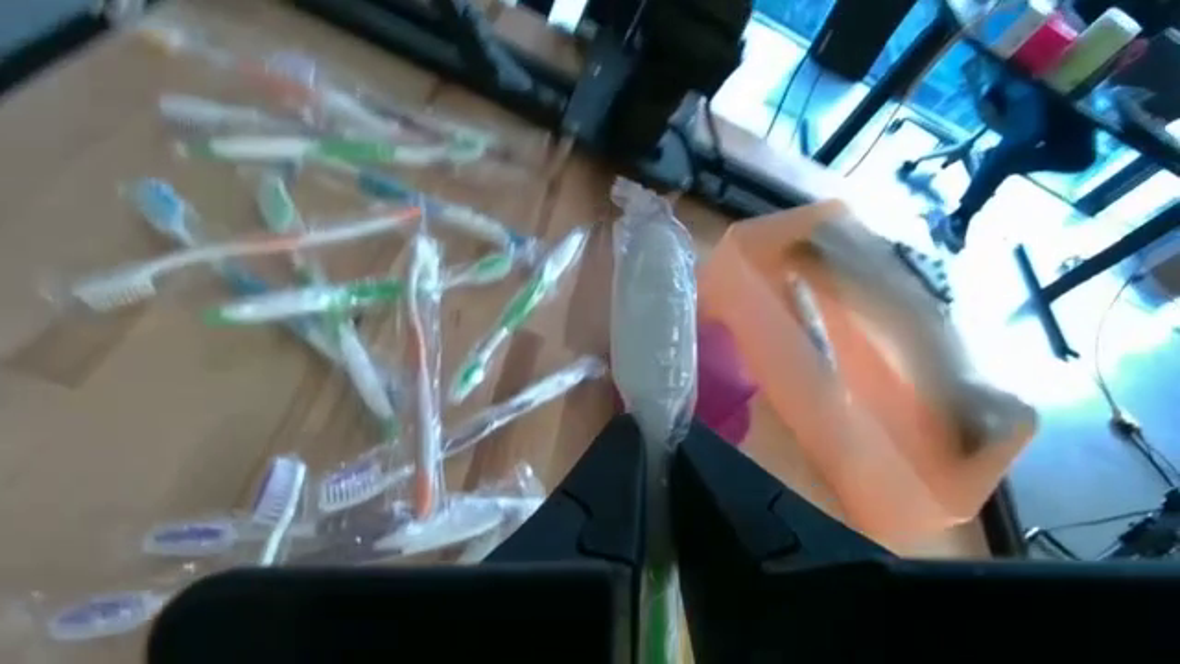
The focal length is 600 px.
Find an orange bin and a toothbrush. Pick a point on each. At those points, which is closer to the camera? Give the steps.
Orange bin: pixel (874, 436), depth ≈ 38.9 cm
Toothbrush: pixel (563, 257), depth ≈ 43.9 cm
Compare the depths: 38.9 < 43.9
Closer: orange bin
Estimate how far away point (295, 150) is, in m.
0.380
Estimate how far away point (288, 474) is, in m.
0.261
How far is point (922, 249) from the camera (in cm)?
66.6
